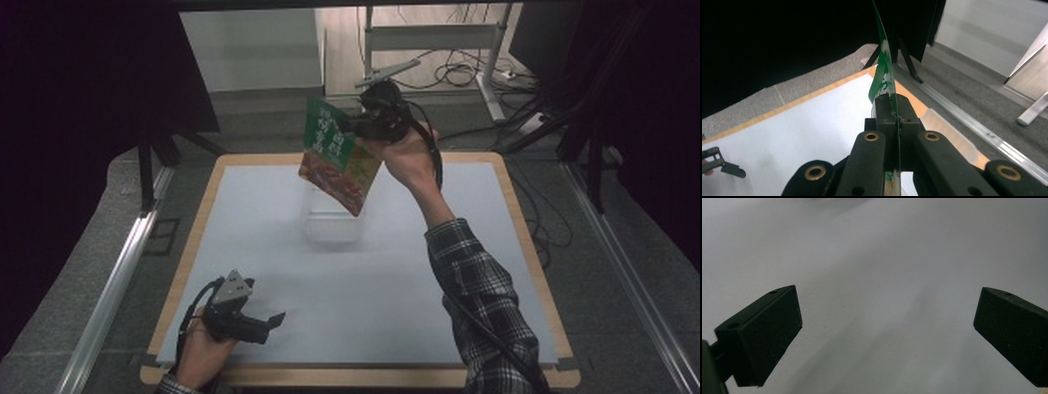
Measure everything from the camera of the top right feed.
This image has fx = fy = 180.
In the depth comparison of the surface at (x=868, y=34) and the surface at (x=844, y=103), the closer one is the surface at (x=844, y=103).
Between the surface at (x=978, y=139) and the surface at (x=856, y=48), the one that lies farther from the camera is the surface at (x=856, y=48).
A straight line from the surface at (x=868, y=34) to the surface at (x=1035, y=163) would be 1.53 m long.
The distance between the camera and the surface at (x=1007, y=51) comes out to 1.37 m.
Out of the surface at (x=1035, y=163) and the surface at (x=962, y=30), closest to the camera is the surface at (x=1035, y=163).
